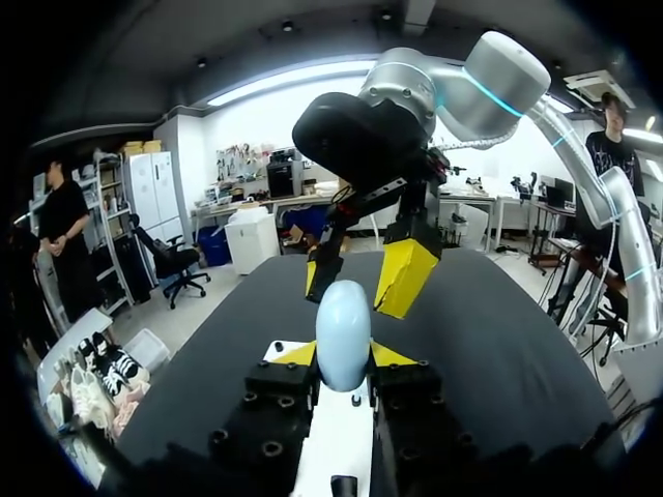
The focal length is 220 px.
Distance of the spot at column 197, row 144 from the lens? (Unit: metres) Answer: Approx. 2.715 metres
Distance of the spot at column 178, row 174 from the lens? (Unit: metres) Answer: Approx. 2.453 metres
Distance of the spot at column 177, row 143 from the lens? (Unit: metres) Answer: Approx. 2.272 metres
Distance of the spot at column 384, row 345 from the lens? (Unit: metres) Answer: Approx. 0.306 metres
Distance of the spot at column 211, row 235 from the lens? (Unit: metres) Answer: Approx. 2.617 metres
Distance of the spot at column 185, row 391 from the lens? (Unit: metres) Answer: Approx. 0.212 metres
